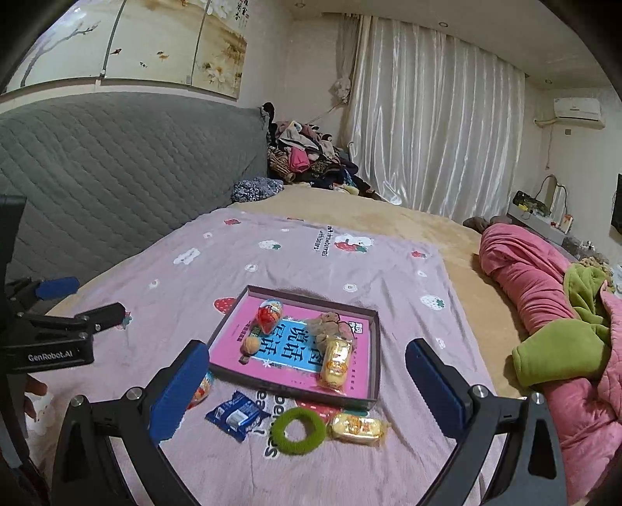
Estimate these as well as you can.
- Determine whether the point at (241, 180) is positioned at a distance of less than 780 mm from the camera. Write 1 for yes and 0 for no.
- 0
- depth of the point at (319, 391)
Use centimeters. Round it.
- I'd say 36 cm.
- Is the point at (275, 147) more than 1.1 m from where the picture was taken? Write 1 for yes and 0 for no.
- 1
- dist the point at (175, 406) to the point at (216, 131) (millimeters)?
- Roughly 1329 mm.
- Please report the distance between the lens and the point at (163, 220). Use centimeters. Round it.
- It's roughly 80 cm from the lens.
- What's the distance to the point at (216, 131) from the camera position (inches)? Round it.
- It's roughly 41 in from the lens.
